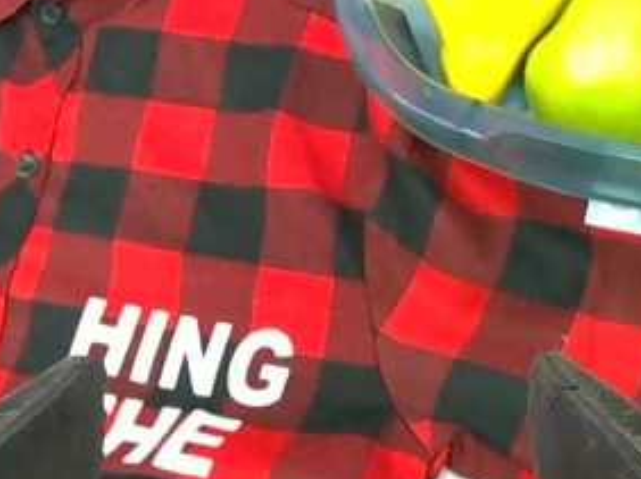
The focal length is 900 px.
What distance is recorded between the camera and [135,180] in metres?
0.45

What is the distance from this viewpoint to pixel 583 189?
0.33m

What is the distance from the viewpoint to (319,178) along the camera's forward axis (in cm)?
42.5

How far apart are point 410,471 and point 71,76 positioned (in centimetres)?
27.4

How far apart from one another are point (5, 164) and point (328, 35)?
184 millimetres

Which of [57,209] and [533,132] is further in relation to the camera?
[57,209]

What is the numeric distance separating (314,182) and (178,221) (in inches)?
2.77

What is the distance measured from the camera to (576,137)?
316 mm

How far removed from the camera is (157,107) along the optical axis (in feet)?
1.51

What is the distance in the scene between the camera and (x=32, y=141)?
0.47 metres

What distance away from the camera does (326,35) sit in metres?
0.45

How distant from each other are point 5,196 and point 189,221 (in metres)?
0.11

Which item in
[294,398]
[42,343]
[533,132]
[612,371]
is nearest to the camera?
[533,132]

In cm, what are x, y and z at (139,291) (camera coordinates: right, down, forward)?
(-8.7, 2.5, 43.4)

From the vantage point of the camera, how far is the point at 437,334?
1.266 ft

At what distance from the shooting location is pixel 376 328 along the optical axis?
15.59 inches

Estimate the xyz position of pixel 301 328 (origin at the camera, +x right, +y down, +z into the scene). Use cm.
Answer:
(-0.9, 4.0, 40.7)

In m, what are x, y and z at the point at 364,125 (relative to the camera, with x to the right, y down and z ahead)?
(0.021, -0.054, 0.426)

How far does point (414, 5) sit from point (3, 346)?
258 mm

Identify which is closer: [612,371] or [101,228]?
[612,371]

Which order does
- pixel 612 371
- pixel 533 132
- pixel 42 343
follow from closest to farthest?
pixel 533 132, pixel 612 371, pixel 42 343

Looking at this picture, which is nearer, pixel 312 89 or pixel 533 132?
pixel 533 132

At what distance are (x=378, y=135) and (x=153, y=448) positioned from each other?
0.17m
